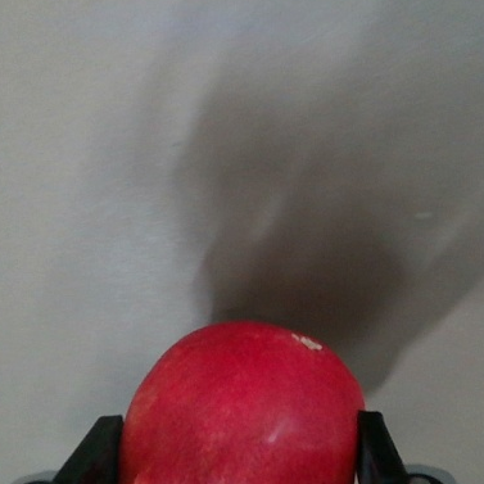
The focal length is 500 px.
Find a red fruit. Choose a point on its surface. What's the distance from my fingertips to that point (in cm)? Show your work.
Where the fingertips would meet: at (239, 430), depth ~ 16.4 cm
Red fruit: at (239, 439), depth ~ 12.1 cm
Forward = object depth - fingertip depth = 12.1 - 16.4 = -4.3 cm
Right of the fingertips ~ 0.3 cm
Down from the fingertips ~ -1.3 cm
Distance = sqrt(forward**2 + right**2 + down**2) = sqrt((-4.3)**2 + 0.3**2 + (-1.3)**2) = 4.5 cm
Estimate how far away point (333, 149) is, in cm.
15.4
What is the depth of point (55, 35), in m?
0.147
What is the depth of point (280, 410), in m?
0.124
